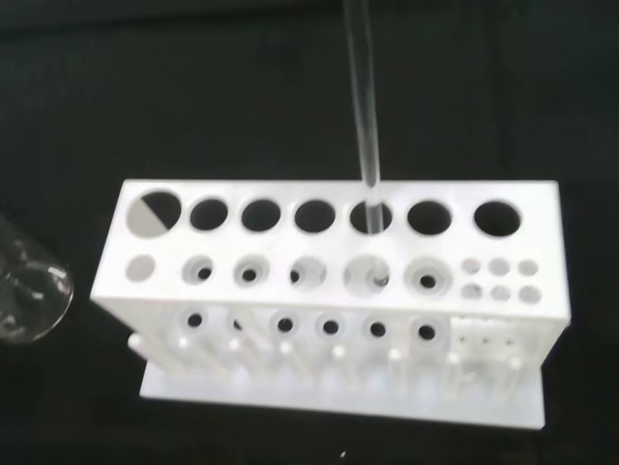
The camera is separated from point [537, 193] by 285 mm.
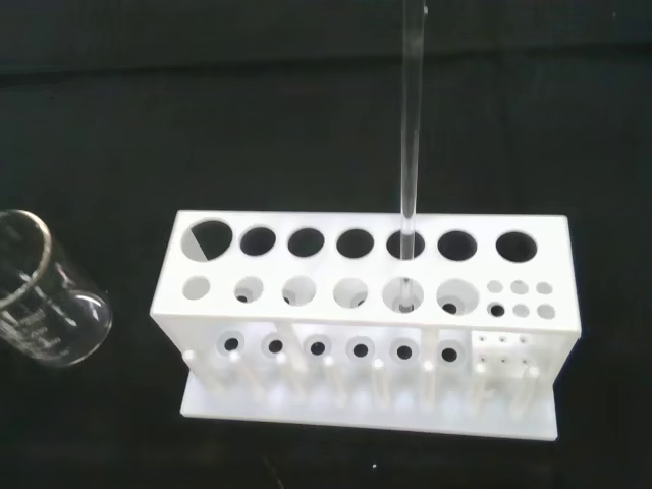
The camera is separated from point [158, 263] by 467 mm.
